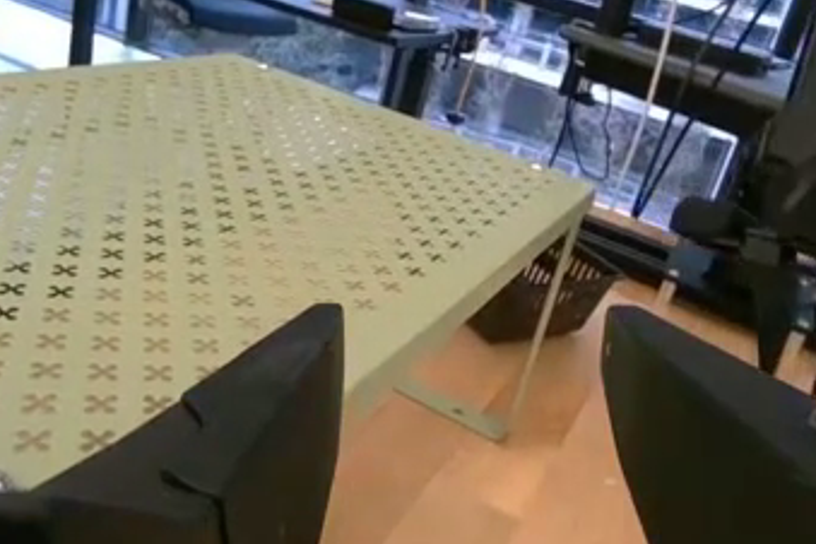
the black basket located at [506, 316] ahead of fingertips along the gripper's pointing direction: 381 millimeters.
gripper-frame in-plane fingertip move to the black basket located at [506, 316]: Right by 62 millimeters, down by 199 millimeters.
